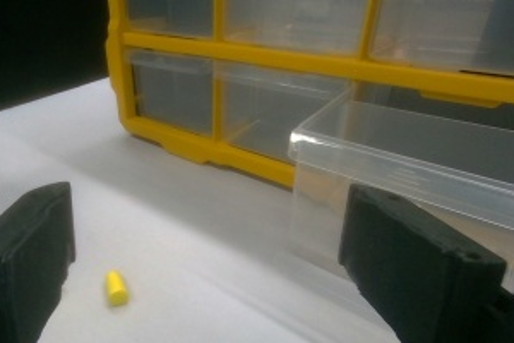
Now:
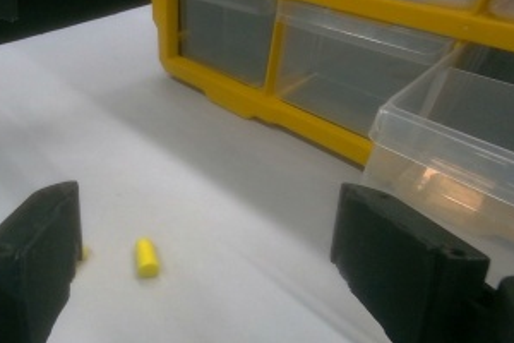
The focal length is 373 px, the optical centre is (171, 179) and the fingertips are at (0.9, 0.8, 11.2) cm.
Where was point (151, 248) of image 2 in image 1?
[120, 278]
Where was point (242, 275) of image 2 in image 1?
[207, 295]
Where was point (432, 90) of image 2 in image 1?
[341, 119]
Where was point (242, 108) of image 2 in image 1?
[196, 155]
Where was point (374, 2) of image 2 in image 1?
[286, 57]
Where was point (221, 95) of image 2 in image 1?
[177, 145]
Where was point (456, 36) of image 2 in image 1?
[350, 77]
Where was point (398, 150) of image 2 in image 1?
[324, 166]
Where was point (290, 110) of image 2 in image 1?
[237, 152]
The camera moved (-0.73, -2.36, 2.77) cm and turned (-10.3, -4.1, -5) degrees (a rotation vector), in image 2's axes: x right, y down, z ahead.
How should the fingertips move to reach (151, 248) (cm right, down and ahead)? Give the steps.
In image 1: (120, 278)
Lens distortion: small
Without the rotation = (120, 278) rotated by (10.3, 4.1, 5) degrees = (143, 205)
Shift in y = 205 - 248 = -43 px
Pixels from centre = 205 - 179 = 26 px
Depth = (focal length × move down - pixels from centre × move ahead) / shift = (373 × (-2.36) - 26 × 2.77) / (-43) = (-880.28 - 72.02) / (-43) = -952.3 / (-43) = 22.1 cm
Right of the camera = (x - centre x) × depth / focal length = (151 - 171) × 22.1 / 373 = -1.2 cm
Down from the camera = (y - centre y) × depth / focal length = (248 - 179) × 22.1 / 373 = 4.1 cm
From the fingertips = (right, down, depth) - fingertips = (-1.2, 4.1, 22.1) - (0.9, 0.8, 11.2) = (-2.1, 3.3, 10.9) cm
Would closing now pinch that exact spot? no
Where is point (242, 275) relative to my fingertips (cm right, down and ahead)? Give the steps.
In image 1: (207, 295)
Lens distortion: small
Without the rotation = (207, 295) rotated by (10.3, 4.1, 5) degrees = (225, 229)
Shift in y = 229 - 275 = -46 px
Pixels from centre = 229 - 179 = 50 px
Depth = (focal length × move down - pixels from centre × move ahead) / shift = (373 × (-2.36) - 50 × 2.77) / (-46) = (-880.28 - 138.5) / (-46) = -1018.78 / (-46) = 22.1 cm
Right of the camera = (x - centre x) × depth / focal length = (242 - 171) × 22.1 / 373 = 4.2 cm
Down from the camera = (y - centre y) × depth / focal length = (275 - 179) × 22.1 / 373 = 5.7 cm
From the fingertips = (right, down, depth) - fingertips = (4.2, 5.7, 22.1) - (0.9, 0.8, 11.2) = (3.3, 4.9, 10.9) cm
Would closing now pinch that exact spot? no
